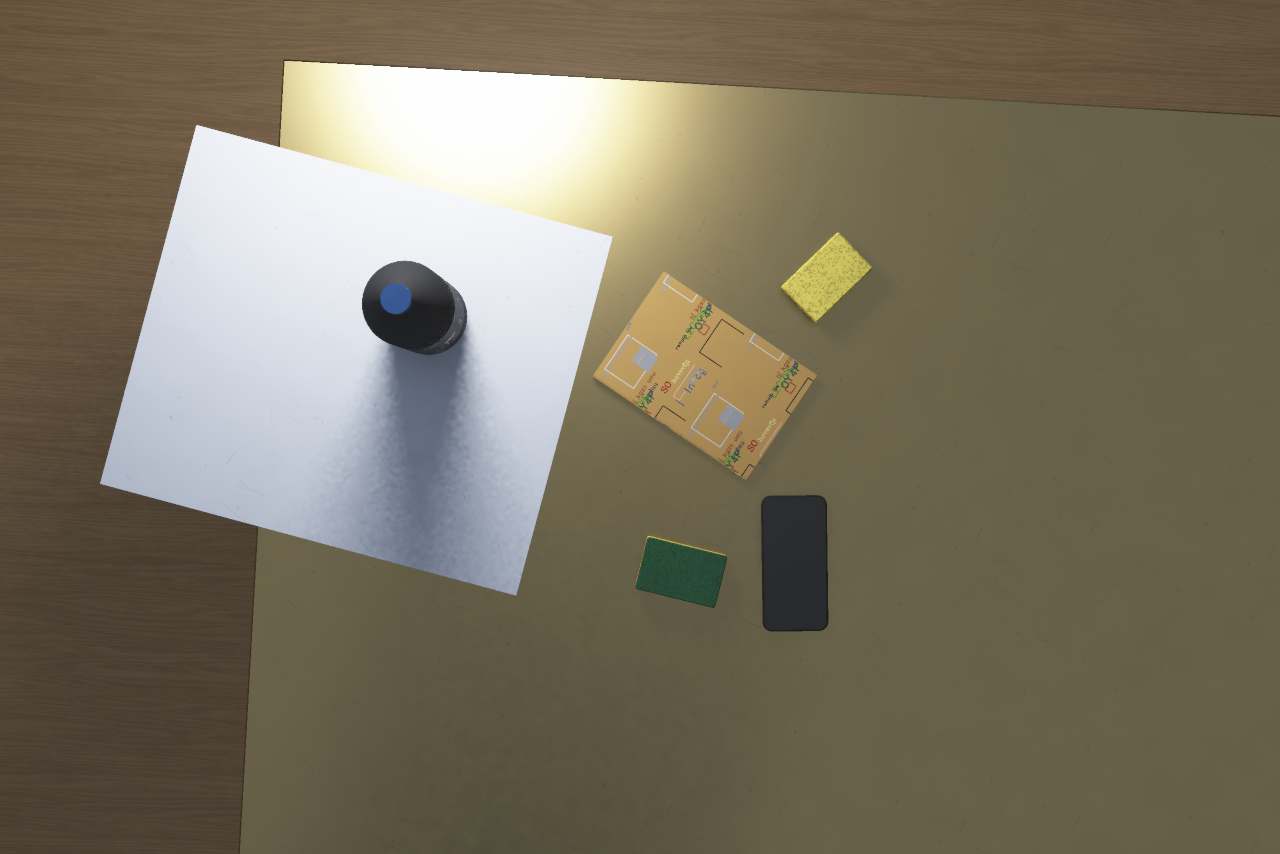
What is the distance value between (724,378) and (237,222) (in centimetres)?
58.1

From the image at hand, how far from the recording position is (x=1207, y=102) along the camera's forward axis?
318.9 centimetres

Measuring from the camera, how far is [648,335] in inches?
90.01

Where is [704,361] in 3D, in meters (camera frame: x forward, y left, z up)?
(2.286, -0.073, 0.074)

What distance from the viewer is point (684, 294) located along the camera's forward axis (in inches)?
90.01

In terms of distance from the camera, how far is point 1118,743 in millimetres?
2297

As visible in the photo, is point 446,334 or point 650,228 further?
point 650,228

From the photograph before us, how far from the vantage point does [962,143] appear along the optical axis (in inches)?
90.47

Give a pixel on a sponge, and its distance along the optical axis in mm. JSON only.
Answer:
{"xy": [681, 571], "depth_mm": 2266}

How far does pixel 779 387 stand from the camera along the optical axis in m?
2.29

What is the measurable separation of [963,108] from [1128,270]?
10.35 inches

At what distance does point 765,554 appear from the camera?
90.12 inches

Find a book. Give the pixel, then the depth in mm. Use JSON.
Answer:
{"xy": [704, 375], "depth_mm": 2286}

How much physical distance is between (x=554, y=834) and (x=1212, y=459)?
86.0 centimetres

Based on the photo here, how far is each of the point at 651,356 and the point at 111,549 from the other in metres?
1.27

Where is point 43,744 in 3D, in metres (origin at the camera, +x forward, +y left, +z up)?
(3.188, 0.940, -0.501)

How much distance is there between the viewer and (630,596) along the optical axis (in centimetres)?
229.7
